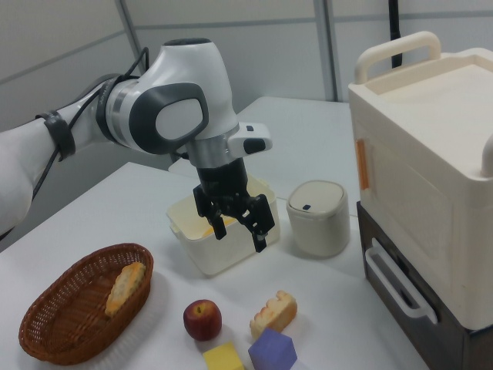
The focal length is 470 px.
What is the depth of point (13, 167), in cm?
49.8
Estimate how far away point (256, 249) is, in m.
0.765
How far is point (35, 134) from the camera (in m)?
0.598
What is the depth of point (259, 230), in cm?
73.3
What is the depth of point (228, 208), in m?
0.744
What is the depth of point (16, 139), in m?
0.558
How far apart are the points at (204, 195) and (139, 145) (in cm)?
21.7
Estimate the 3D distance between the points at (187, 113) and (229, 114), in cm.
8.8
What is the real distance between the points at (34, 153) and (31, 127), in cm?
3.5
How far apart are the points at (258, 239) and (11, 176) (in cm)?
38.8
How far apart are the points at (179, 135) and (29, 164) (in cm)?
18.2
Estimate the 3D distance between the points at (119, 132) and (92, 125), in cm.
6.5
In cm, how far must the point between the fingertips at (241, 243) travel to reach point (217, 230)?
4.9
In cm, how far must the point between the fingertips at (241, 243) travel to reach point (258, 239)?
5.8
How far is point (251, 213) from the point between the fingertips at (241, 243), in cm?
7.2
